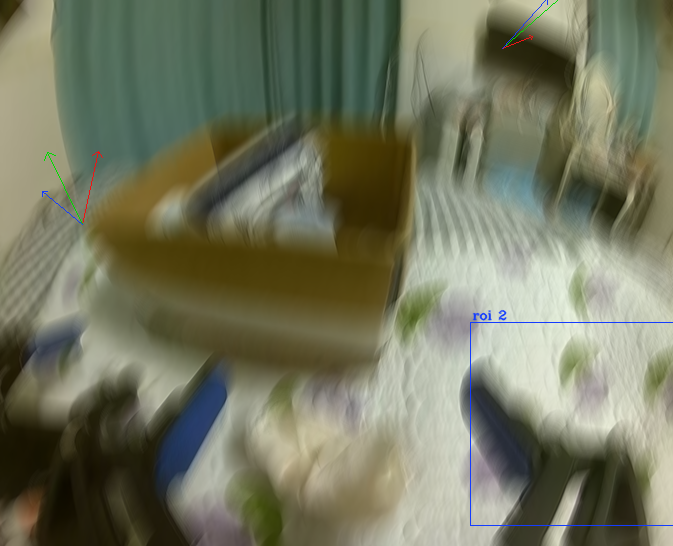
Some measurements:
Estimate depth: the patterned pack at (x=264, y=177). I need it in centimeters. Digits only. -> 19.6
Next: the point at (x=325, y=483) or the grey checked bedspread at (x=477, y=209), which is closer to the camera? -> point at (x=325, y=483)
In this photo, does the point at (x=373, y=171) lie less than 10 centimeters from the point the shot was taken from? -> No
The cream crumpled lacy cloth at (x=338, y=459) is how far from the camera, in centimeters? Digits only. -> 11.6
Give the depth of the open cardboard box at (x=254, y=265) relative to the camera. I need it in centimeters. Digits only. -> 12.6
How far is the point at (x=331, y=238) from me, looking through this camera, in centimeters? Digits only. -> 18.5
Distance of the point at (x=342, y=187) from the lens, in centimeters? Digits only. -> 28.4
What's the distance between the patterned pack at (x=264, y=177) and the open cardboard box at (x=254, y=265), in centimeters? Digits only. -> 9.7
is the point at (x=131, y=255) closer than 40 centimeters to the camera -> Yes
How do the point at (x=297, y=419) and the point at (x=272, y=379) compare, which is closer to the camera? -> point at (x=297, y=419)
